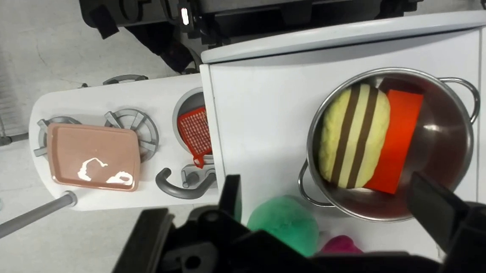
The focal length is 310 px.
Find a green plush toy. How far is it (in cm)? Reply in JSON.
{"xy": [284, 224], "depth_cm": 26.8}
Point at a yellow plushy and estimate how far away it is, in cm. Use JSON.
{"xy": [354, 135], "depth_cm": 24.8}
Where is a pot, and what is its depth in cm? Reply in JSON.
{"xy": [449, 139], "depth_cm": 25.8}
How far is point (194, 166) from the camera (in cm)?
71.2
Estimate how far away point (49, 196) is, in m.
1.335
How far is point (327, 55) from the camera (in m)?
0.290
